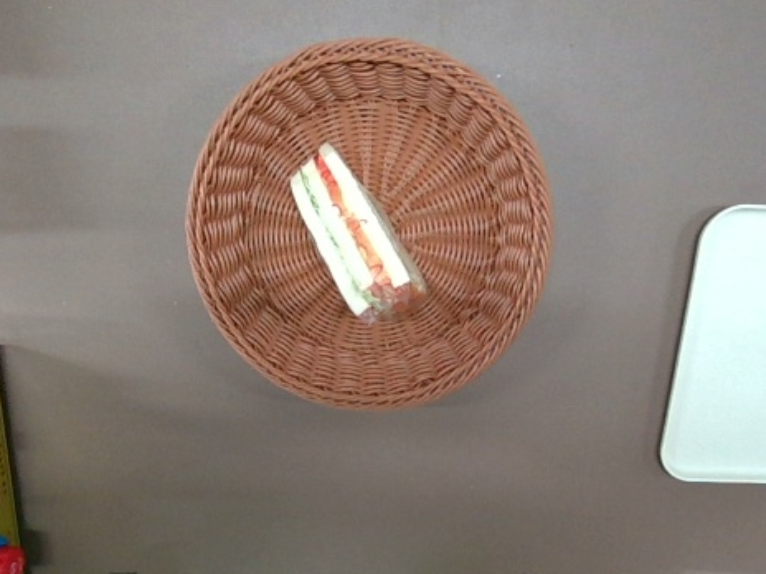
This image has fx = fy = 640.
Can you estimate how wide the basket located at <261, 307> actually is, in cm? 29.1 cm
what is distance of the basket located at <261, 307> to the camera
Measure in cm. 57.1 cm
